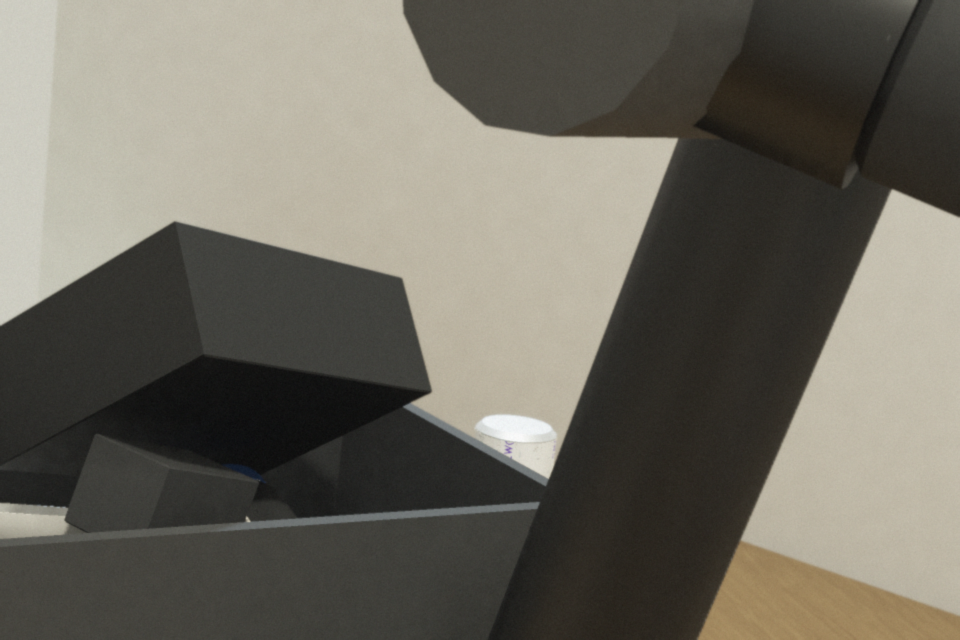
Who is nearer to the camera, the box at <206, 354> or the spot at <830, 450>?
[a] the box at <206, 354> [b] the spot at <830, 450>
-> a
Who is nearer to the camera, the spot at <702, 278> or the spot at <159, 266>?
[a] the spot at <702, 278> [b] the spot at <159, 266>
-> a
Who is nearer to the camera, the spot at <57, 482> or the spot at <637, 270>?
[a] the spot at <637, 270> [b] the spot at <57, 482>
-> a
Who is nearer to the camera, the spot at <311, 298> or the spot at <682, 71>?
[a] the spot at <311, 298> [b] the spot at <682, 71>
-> b
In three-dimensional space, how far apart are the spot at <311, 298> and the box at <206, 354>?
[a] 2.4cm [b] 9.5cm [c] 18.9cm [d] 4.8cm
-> b
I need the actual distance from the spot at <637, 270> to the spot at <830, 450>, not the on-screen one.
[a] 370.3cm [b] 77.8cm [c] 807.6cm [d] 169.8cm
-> a
